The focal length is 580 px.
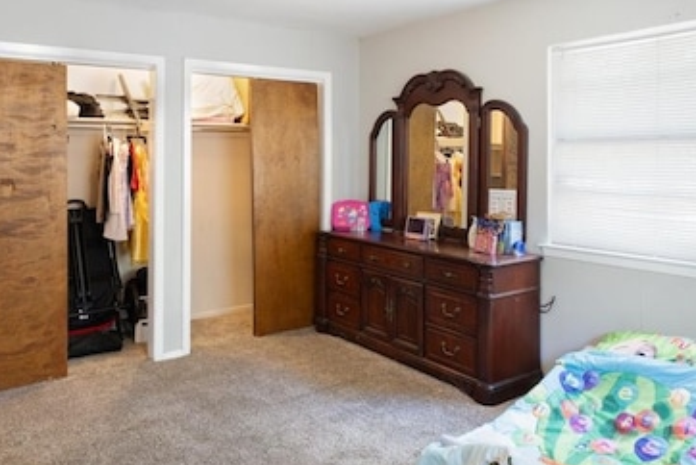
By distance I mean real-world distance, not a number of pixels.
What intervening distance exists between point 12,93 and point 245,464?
2544 millimetres

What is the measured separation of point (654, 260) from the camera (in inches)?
125

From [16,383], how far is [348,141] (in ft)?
9.81

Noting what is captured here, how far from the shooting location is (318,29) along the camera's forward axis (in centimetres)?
453

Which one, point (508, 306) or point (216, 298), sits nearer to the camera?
point (508, 306)

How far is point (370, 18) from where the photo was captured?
413 centimetres

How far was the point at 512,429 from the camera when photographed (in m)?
2.61

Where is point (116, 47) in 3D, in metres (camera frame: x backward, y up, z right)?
(-3.69, 1.22, -1.53)

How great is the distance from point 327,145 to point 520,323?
6.94ft

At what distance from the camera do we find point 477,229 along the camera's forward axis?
374 cm

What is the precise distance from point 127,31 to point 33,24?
572mm

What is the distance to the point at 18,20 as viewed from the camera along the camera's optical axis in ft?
10.9

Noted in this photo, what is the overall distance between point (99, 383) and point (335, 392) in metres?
1.48

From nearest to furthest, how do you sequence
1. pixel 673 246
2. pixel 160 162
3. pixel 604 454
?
1. pixel 604 454
2. pixel 673 246
3. pixel 160 162

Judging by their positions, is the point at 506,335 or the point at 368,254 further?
the point at 368,254

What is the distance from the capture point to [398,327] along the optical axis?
4.04m

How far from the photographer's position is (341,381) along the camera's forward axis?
3751 mm

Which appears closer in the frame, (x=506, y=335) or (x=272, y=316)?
(x=506, y=335)

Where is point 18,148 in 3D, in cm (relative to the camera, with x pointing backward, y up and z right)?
(-342, 51, -201)

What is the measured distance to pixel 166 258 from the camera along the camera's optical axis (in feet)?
13.2

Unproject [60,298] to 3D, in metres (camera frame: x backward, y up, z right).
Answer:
(-3.66, -0.42, -1.84)

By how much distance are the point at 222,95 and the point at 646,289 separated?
11.4 ft

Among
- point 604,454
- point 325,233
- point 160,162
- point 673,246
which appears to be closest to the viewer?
point 604,454
